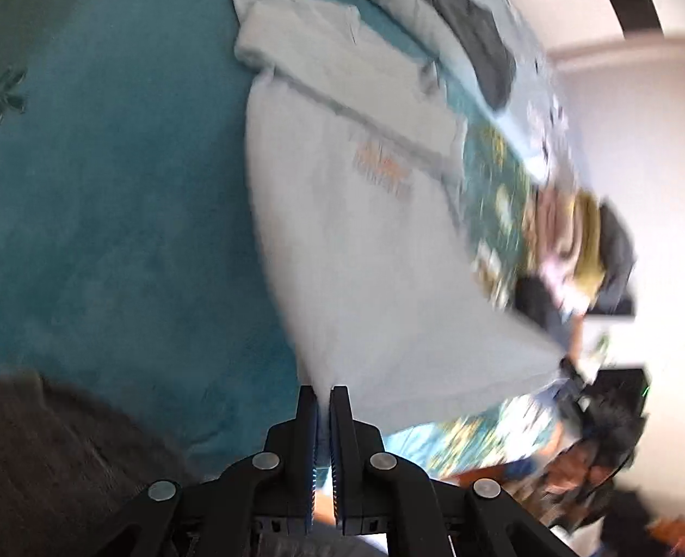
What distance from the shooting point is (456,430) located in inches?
18.08

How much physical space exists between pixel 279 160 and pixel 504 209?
46.5 cm

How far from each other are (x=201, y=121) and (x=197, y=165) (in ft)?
0.14

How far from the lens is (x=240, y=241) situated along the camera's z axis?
0.27 meters

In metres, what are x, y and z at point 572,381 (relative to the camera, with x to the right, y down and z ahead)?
(0.336, 0.139, 0.386)

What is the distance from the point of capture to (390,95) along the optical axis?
1.228 ft

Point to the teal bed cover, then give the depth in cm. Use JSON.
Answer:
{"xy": [96, 196], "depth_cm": 18.5}

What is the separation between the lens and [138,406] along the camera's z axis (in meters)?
0.20

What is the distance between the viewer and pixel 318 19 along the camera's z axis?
1.034 feet

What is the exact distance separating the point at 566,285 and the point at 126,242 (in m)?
0.82

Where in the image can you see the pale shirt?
(368, 229)

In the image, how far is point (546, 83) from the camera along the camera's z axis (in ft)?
2.77

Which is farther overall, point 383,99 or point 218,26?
point 383,99

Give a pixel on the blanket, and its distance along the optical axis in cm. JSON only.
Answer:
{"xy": [106, 229], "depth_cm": 19.3}

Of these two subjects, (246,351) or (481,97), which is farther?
(481,97)

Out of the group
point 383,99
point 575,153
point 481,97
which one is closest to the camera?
point 383,99

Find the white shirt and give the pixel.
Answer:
(368, 262)

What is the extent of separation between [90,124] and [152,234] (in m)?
0.10

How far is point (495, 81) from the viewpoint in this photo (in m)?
0.48

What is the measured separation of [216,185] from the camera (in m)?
0.25

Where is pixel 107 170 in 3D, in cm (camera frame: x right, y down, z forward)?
(-16.6, -8.2, 19.0)
